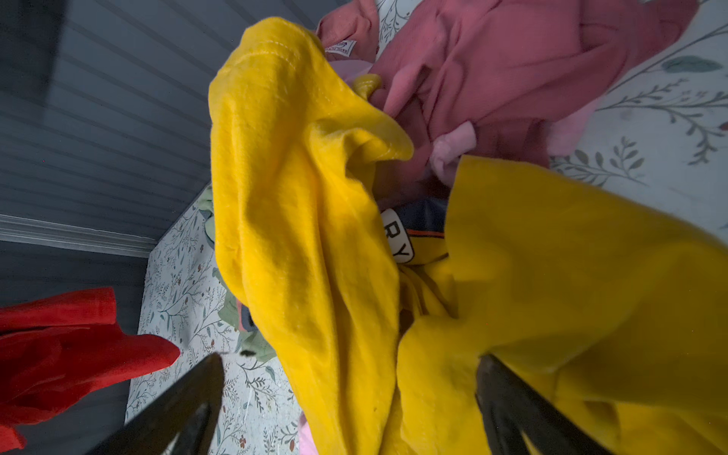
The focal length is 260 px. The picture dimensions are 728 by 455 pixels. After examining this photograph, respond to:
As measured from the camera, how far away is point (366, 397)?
0.139 m

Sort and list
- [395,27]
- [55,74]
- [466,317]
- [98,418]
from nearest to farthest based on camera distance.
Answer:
[466,317], [395,27], [55,74], [98,418]

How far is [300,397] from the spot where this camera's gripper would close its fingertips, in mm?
126

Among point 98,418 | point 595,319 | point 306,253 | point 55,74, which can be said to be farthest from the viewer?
point 98,418

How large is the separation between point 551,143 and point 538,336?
0.139 metres

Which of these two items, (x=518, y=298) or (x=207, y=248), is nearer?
(x=518, y=298)

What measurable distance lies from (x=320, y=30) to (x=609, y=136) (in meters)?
0.321

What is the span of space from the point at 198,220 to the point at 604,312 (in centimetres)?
68.1

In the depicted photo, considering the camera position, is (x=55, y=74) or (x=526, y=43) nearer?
(x=526, y=43)

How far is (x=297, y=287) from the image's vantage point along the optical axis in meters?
0.141

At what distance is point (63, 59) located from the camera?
0.381 meters

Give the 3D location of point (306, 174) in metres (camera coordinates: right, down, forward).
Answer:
(-0.028, -0.026, 0.157)

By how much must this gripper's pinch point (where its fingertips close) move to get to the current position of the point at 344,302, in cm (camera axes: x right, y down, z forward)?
(-0.3, -0.8, 4.7)

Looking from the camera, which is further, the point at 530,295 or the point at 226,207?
the point at 226,207

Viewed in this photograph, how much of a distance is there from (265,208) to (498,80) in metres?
0.158

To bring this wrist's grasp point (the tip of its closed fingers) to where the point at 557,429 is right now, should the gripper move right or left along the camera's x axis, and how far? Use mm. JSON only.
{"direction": "right", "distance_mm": 52}

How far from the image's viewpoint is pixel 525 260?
0.100 metres

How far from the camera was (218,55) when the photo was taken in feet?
1.384

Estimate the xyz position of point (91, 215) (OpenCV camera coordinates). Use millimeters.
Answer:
(-700, -13, 688)

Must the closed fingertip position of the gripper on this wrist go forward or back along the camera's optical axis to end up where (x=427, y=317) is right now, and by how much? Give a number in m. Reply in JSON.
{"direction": "forward", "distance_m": 0.028}

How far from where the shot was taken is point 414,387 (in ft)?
0.396

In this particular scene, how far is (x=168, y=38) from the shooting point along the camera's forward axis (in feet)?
1.270

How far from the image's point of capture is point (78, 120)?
18.23 inches

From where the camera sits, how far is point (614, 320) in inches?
2.95

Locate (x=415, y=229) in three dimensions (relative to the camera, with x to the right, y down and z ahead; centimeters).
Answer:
(3.9, 0.5, 15.6)

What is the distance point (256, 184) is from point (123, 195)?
0.733 meters

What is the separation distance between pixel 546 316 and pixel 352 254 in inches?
3.44
